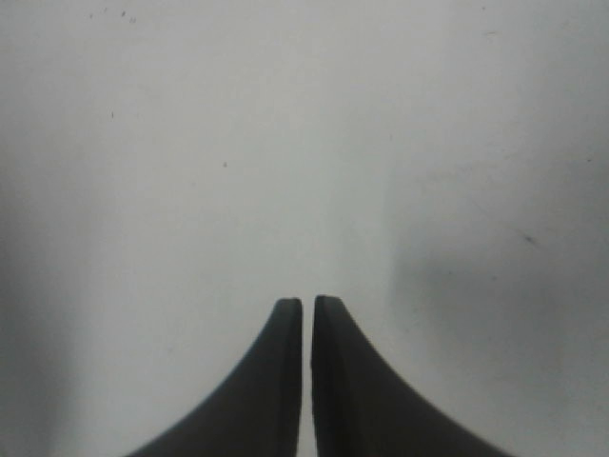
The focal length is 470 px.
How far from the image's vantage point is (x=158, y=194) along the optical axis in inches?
8.85

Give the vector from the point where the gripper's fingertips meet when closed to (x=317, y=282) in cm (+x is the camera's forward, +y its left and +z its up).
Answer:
(7.3, -0.5, 0.2)

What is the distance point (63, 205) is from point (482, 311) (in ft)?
0.675

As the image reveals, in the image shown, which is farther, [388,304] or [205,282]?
[205,282]

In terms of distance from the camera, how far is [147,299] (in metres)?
0.224

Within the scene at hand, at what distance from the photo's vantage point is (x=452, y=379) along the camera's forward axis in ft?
0.567

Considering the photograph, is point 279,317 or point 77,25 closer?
point 279,317

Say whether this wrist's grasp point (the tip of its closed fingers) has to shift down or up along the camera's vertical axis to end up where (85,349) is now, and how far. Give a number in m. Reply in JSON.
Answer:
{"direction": "down", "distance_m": 0.037}

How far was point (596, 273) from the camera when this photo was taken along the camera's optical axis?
15.8cm

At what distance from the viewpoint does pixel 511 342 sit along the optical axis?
0.546 ft

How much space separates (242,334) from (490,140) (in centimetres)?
12.7

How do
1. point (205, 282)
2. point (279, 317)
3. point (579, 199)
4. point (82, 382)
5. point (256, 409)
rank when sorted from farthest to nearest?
point (82, 382) > point (205, 282) > point (579, 199) > point (279, 317) > point (256, 409)

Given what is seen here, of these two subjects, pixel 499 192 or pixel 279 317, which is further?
pixel 499 192

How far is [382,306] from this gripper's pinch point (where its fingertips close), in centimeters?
7.0

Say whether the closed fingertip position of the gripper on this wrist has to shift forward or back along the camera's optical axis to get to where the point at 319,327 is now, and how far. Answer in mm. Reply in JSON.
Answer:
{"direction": "back", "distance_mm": 20}

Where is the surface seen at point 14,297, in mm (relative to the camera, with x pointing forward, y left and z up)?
(255, 154, -46)

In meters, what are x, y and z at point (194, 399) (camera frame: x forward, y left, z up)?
(0.212, 0.049, -0.084)

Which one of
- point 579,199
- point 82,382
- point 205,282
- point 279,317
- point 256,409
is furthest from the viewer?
point 82,382

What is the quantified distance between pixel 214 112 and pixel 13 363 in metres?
0.172

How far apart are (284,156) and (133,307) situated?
0.103 m

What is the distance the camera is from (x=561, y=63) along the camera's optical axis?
164 millimetres

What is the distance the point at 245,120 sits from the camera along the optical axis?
0.209 meters

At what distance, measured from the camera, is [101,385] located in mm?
231

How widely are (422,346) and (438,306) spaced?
16mm

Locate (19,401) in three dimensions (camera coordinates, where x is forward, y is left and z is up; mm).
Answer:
(250, 148, -100)

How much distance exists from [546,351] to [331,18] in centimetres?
14.9

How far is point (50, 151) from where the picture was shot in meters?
0.251
